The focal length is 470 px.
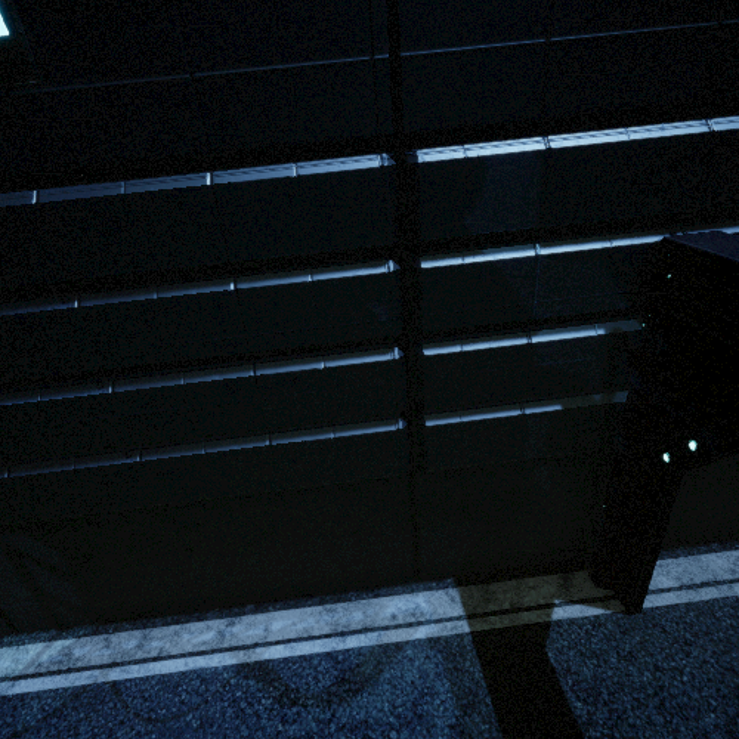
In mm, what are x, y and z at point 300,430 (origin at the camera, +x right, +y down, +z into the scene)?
(-813, 722, 5501)

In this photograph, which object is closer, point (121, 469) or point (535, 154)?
point (535, 154)

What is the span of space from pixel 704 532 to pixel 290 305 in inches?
280

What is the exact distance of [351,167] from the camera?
4.22 metres

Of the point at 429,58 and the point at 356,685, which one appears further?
the point at 356,685

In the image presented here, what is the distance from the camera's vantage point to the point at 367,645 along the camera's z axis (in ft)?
20.7

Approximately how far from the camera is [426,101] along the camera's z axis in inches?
167

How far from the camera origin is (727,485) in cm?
682

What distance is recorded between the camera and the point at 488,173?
14.3 feet

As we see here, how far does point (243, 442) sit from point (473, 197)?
3587 mm

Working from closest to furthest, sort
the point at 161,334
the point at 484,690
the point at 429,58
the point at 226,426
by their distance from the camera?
the point at 429,58, the point at 161,334, the point at 226,426, the point at 484,690

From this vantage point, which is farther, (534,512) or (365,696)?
(534,512)

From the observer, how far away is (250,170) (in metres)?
4.19

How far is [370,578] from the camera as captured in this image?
6.97 metres

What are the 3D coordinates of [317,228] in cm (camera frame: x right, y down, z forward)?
(-49, -130, 441)

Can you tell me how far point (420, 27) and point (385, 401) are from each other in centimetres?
345

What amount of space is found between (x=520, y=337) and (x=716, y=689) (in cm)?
480

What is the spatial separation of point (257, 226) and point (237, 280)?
574 mm

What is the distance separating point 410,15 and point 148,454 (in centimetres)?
503

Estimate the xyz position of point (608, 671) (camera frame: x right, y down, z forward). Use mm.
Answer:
(2950, 3750, 5817)

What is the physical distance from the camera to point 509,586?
698cm

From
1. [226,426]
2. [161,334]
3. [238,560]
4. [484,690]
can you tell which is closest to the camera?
[161,334]

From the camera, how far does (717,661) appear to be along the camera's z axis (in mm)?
5841
